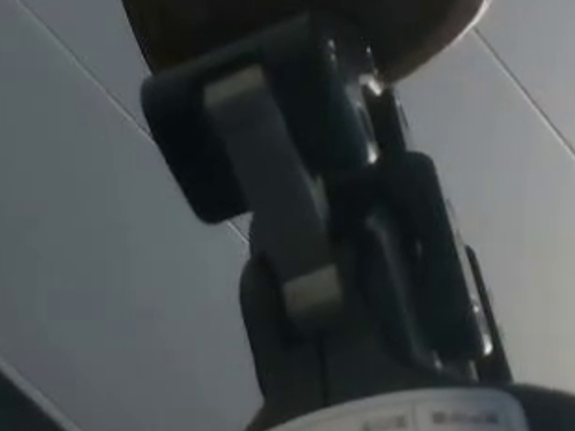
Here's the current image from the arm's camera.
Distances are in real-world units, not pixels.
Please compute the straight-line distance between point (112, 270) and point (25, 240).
0.12 m
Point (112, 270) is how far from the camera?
1.49 m
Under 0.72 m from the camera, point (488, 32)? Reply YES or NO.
NO
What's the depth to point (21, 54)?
1.37 m
